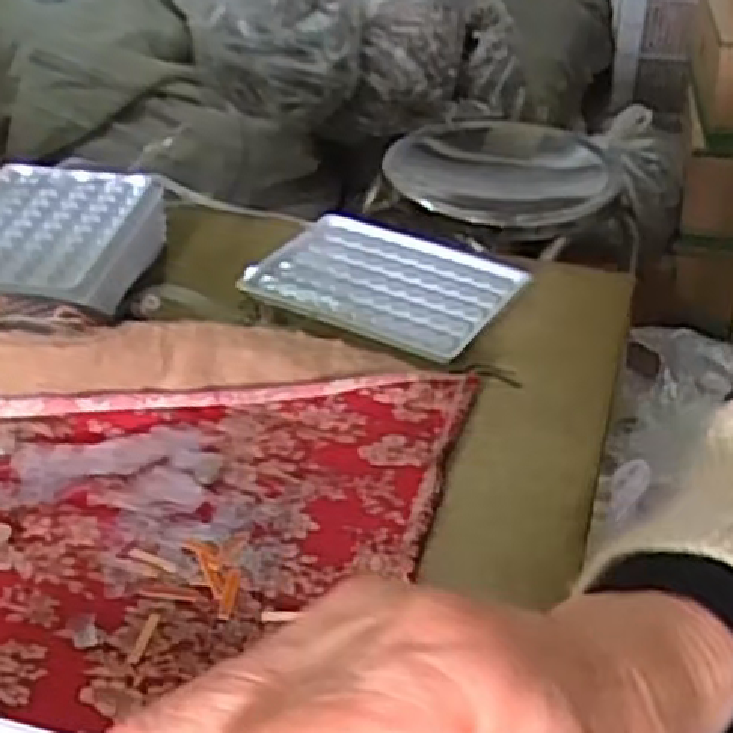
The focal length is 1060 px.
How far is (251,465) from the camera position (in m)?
0.443

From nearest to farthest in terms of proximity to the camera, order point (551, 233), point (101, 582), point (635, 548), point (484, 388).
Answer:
1. point (635, 548)
2. point (101, 582)
3. point (484, 388)
4. point (551, 233)

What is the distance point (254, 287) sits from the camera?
55.6cm

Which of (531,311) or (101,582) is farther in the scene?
(531,311)

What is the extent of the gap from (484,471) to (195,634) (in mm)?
146

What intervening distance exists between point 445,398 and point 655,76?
2.308 meters

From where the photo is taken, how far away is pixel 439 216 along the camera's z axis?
1.225 metres

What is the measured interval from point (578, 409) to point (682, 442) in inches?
41.20

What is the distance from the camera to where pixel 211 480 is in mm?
436

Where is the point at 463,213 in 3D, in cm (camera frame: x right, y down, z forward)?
(11.1, -17.2, 120.3)

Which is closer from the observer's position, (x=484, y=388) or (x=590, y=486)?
(x=590, y=486)

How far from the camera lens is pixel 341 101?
1640 mm

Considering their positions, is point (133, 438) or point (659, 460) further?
point (659, 460)

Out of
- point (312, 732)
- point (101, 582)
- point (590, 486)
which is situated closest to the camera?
point (312, 732)

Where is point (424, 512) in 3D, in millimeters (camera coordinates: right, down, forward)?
(24, 58, 422)

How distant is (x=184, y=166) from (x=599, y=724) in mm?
1547

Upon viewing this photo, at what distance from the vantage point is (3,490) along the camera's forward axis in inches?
16.89

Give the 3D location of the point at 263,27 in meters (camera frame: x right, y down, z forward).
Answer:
(-0.153, -0.505, 1.618)

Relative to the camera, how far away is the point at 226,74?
5.338 feet

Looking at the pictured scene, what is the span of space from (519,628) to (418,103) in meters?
1.547

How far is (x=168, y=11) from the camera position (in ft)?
5.403

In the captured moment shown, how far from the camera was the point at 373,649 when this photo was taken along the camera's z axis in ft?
0.602

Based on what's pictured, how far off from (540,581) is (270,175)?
4.555 feet
